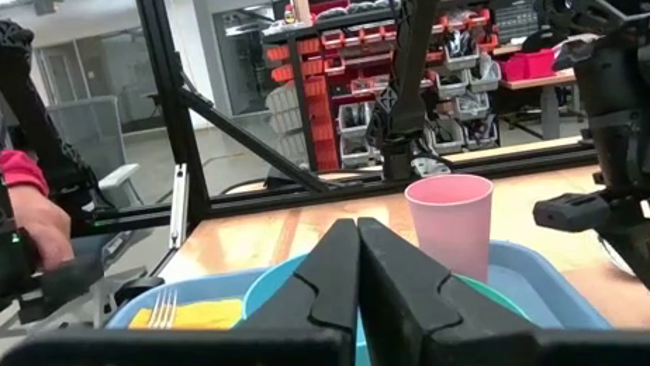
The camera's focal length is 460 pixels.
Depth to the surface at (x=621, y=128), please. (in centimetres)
36.4 cm
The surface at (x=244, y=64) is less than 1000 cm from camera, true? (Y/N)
Y
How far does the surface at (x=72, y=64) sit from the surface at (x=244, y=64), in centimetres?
179.2 cm
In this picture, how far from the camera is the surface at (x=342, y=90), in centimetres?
256.8 cm
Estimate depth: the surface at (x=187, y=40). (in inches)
189.9 in
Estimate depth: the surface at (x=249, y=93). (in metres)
4.978 m
